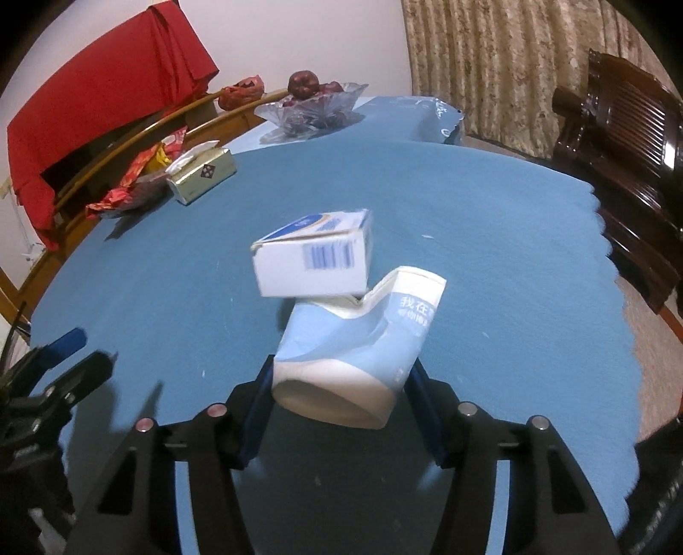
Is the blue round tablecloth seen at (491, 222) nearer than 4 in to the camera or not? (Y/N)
N

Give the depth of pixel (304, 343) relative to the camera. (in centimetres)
around 10.1 cm

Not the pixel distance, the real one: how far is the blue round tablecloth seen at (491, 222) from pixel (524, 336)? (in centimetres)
around 11.6 cm

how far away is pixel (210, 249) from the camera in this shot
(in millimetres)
around 267 mm

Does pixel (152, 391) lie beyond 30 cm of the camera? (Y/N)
N

